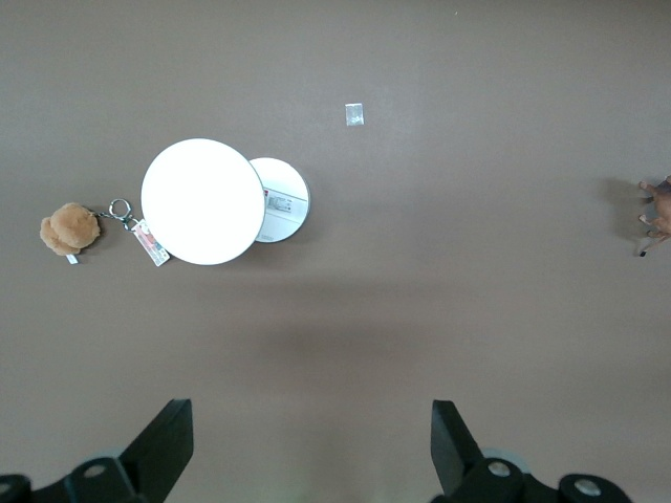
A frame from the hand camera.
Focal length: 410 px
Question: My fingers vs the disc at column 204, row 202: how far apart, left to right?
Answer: Best guess: 113 millimetres to the left.

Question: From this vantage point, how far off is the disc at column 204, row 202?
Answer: 373 millimetres or so.

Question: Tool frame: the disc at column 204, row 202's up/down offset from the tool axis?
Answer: Estimate: 93 millimetres up.

